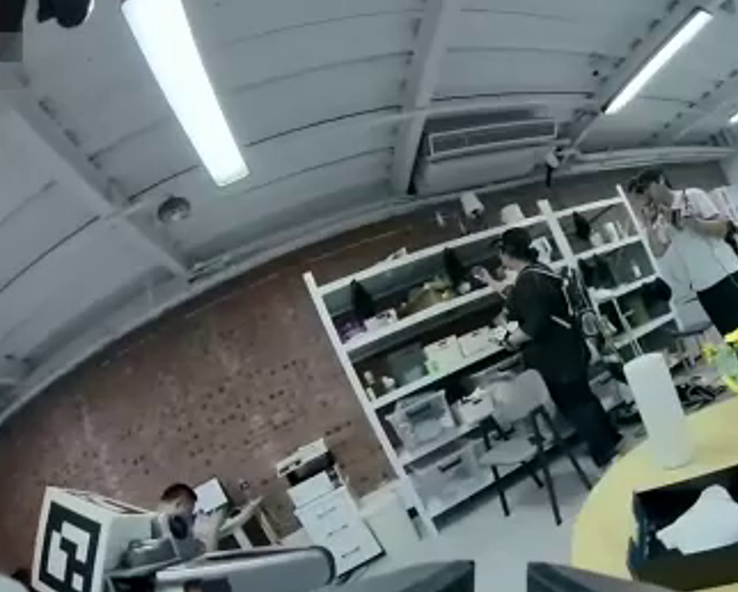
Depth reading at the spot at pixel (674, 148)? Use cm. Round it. 356
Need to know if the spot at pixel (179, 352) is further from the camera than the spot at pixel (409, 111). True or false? True.
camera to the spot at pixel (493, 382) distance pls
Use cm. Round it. 225
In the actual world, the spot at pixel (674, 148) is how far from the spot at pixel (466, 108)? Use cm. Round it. 342
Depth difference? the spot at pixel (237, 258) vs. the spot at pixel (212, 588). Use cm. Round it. 317
